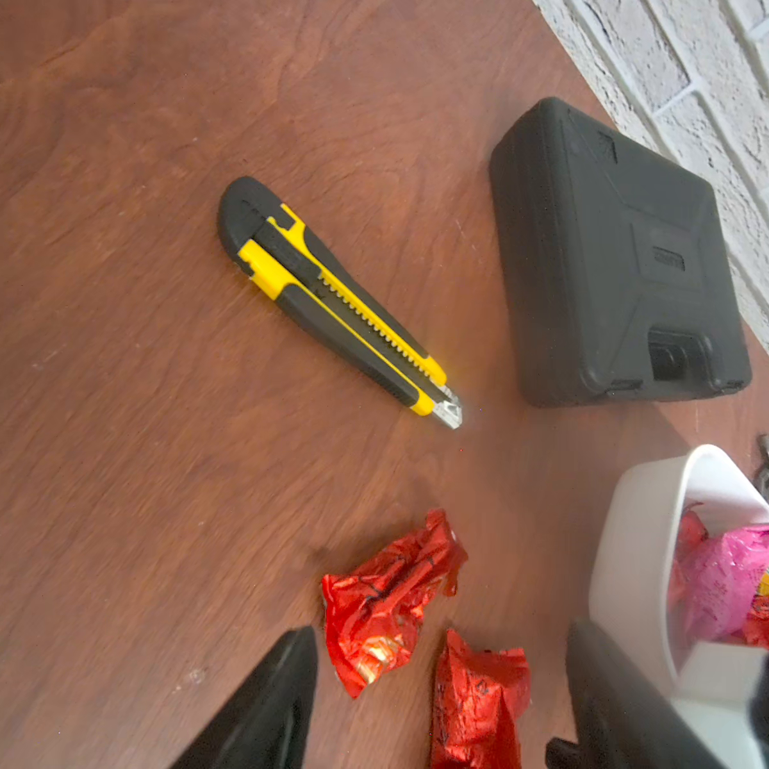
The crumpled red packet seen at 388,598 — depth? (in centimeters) 20.5 centimeters
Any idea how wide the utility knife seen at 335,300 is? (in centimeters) 3.7 centimeters
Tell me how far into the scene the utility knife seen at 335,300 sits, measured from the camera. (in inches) 8.9 inches
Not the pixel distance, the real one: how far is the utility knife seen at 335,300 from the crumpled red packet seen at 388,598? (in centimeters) 14.2 centimeters
